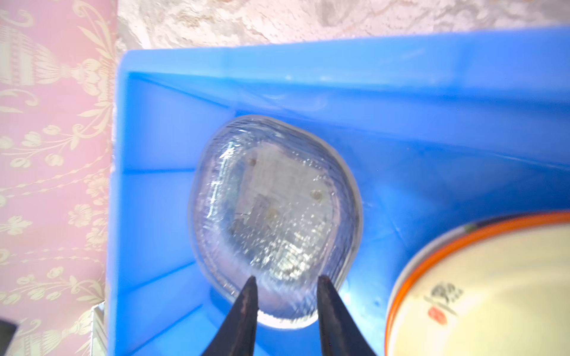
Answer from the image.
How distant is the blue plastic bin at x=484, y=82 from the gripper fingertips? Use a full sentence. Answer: The gap between the jaw tips and the blue plastic bin at x=484, y=82 is about 96 millimetres.
